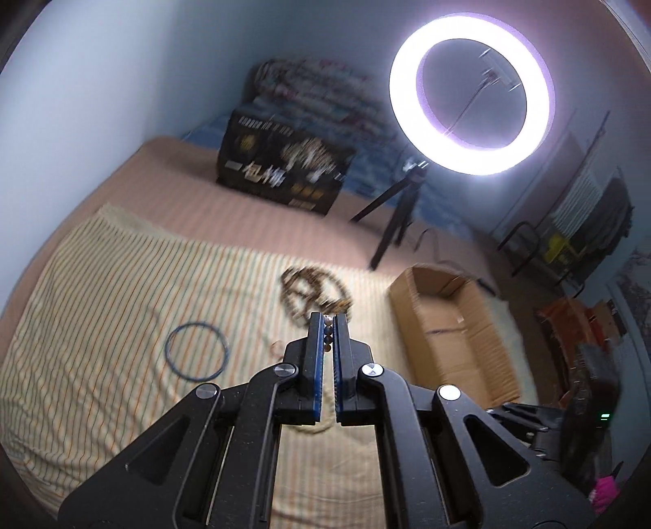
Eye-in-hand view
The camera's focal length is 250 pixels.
> Determine the additional camera distance of the spot at pixel (530, 171) over the spot at pixel (244, 100). Give it in meters.
0.566 m
> Could you check which is nearer to the camera, the spot at pixel (386, 140) or the spot at pixel (411, 350)?
the spot at pixel (411, 350)
> Estimate, in the real 3D scene, the distance from the spot at pixel (411, 350) to the spot at pixel (386, 140). Give it in meters.
1.043 m
> Which is farther out, the spot at pixel (401, 325) or the spot at pixel (499, 180)?
the spot at pixel (499, 180)
